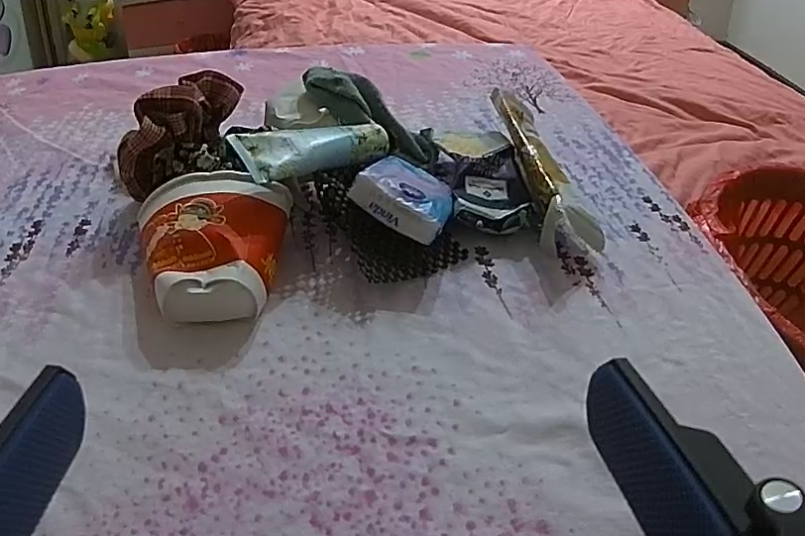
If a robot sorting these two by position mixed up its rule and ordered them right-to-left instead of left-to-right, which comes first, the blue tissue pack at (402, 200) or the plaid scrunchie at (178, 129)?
the blue tissue pack
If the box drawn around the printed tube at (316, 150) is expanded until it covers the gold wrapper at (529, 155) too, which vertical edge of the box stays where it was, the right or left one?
left
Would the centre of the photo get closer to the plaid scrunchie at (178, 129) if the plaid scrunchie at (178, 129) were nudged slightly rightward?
yes
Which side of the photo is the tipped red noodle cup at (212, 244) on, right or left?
left
